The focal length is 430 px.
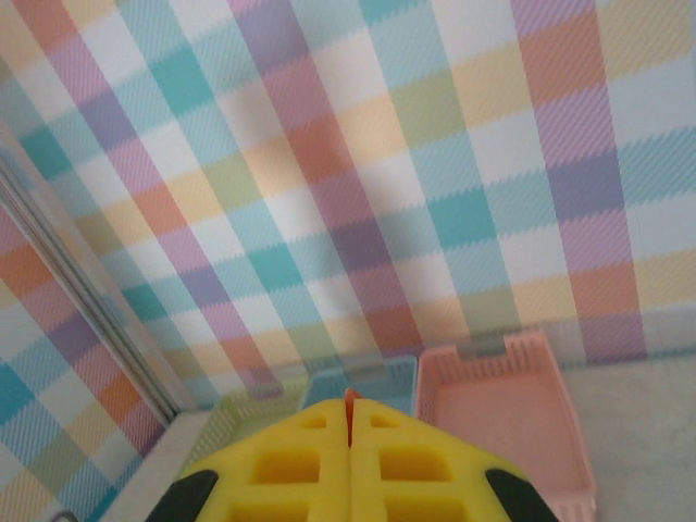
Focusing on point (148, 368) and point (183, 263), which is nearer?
point (183, 263)

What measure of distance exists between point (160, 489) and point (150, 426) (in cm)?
24.6

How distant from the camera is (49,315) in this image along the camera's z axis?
0.880 m

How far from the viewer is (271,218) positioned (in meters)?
0.752

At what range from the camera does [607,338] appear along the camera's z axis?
27.45 inches

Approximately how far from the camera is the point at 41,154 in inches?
32.08

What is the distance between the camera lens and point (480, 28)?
0.541m

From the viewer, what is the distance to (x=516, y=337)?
702mm

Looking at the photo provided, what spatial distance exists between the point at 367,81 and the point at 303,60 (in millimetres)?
97

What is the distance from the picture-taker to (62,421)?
0.857 meters

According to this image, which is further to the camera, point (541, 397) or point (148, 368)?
point (148, 368)

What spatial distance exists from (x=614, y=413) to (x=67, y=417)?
994 millimetres

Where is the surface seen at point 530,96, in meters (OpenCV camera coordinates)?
(0.248, -0.221, 0.563)

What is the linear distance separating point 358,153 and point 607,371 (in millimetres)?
525

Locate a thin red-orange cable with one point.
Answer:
[350,397]

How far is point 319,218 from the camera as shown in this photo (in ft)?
2.389

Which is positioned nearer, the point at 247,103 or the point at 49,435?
the point at 247,103

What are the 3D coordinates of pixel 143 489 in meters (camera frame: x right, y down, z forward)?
(-0.400, 0.455, 0.848)
